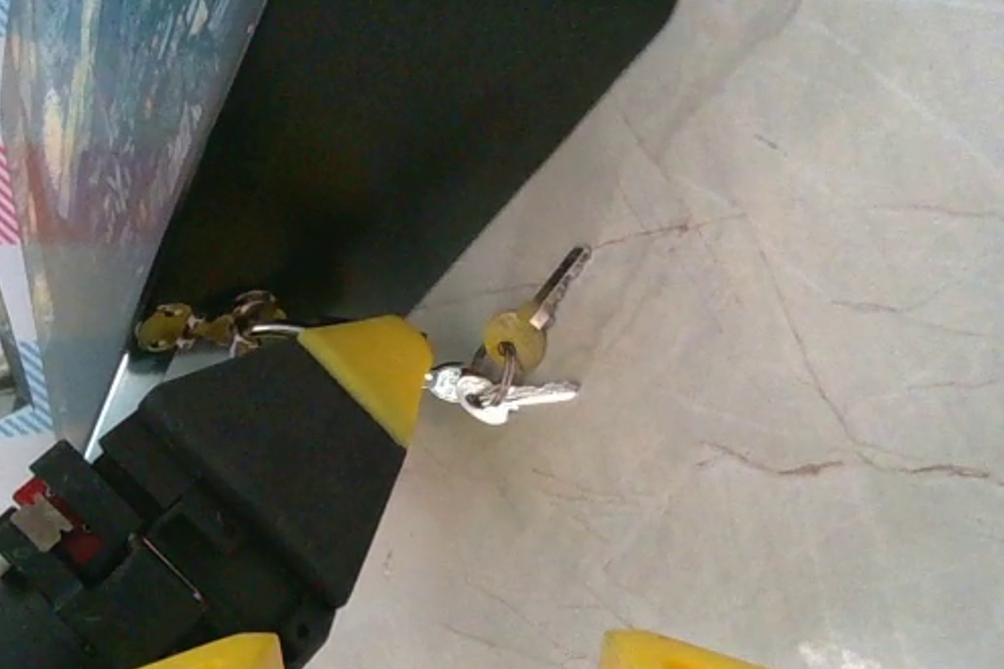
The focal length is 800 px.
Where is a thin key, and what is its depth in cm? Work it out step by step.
Pixel: (549, 297)
Endpoints: (532, 326), (581, 246)
Size in pixels = √((581 - 532)² + (326 - 246)²) = 94 px
True size ≈ 2.4 cm
Depth = focal length · true size / size in pixels = 800 · 2.4 / 94 = 20.4 cm
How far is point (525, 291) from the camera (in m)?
0.21
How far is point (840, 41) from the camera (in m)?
0.14
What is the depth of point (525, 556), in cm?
21.5
